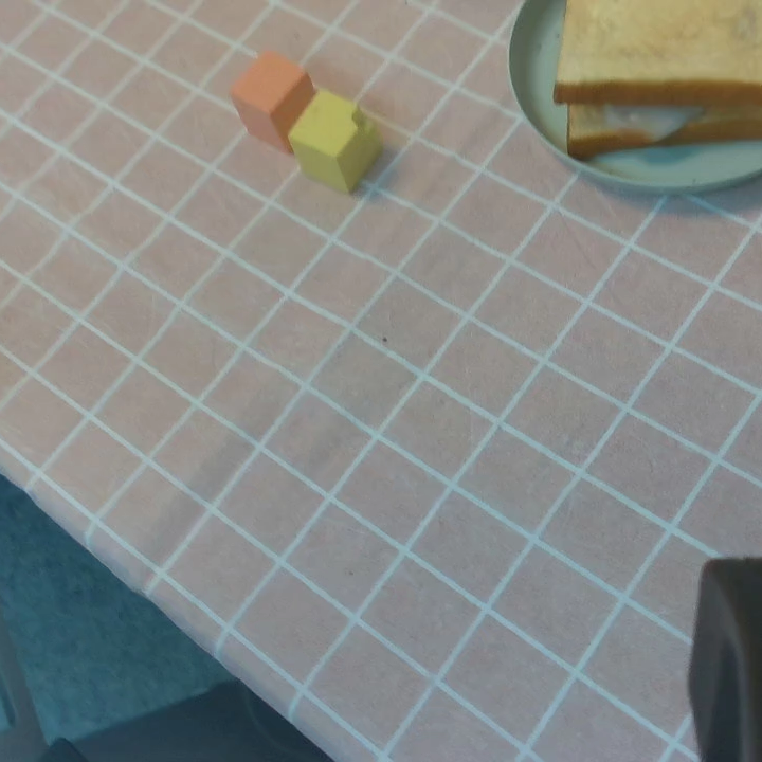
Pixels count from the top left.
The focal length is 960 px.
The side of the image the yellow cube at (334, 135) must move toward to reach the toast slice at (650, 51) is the right.
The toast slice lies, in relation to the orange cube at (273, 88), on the right side of it in the image.
